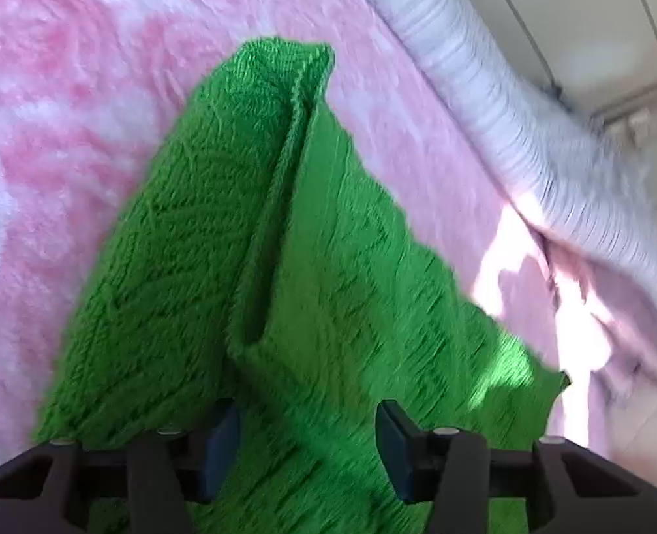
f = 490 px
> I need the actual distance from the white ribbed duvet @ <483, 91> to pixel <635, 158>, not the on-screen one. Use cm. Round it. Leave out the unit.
131
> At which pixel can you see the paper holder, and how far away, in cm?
Not found
